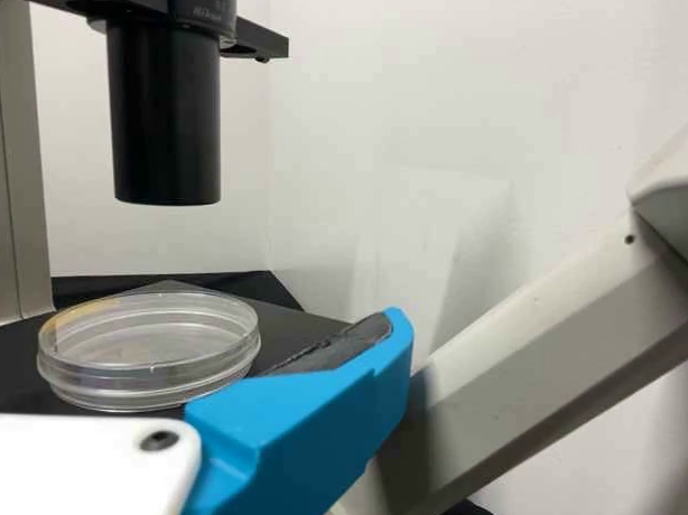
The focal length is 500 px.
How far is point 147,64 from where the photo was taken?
19.3cm

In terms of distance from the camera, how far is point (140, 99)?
7.74 inches

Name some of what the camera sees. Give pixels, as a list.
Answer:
- petri dish (150,348)

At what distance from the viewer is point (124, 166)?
0.206m

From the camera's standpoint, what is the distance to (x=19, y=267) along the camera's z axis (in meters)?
0.299

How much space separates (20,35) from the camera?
0.277 metres

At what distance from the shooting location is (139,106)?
0.197 meters

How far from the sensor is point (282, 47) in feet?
0.850
